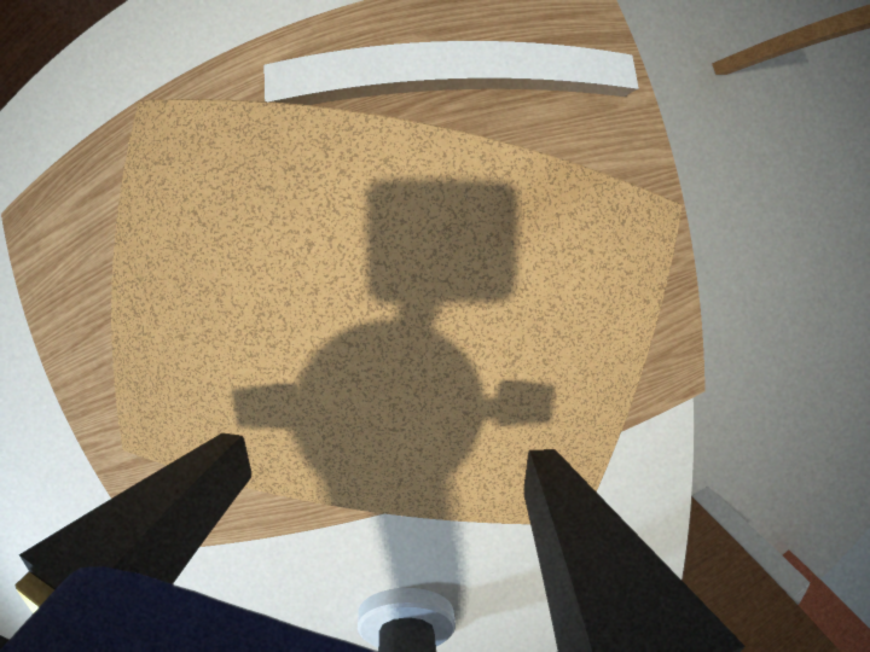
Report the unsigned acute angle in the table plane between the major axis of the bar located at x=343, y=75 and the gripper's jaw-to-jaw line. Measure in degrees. 6 deg
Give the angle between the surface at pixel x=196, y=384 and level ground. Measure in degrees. 0 deg
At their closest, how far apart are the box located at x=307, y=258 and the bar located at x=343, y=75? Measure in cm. 1.9 cm
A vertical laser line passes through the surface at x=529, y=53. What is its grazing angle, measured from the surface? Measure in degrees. 90 deg
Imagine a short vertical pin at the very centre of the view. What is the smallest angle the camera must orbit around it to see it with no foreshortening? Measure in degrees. 76 deg
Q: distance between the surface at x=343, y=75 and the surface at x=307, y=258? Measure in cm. 12.0 cm
